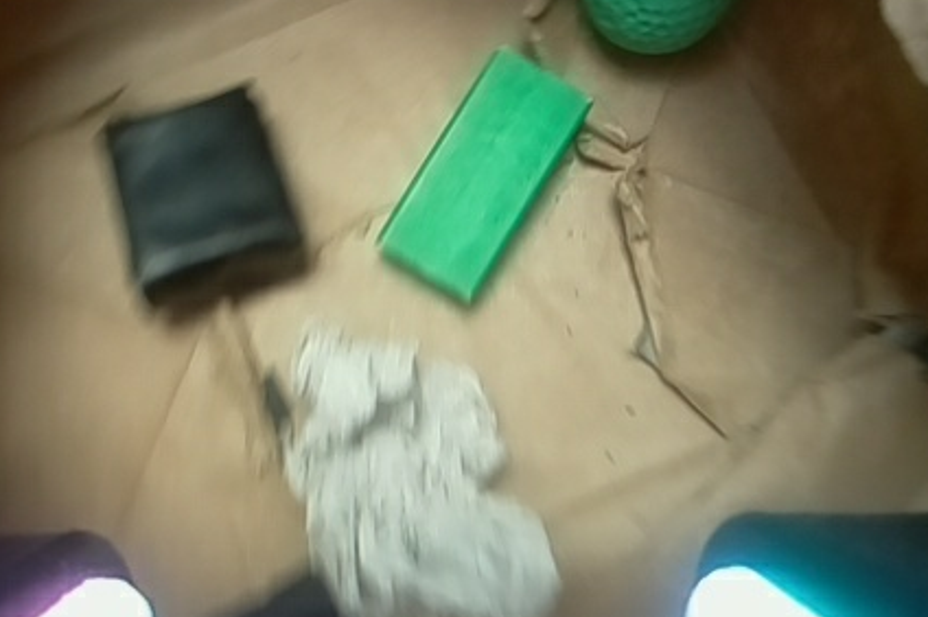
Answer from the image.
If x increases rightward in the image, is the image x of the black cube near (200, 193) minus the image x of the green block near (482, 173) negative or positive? Negative.
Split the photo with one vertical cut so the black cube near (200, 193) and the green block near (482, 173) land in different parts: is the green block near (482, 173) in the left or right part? Right.
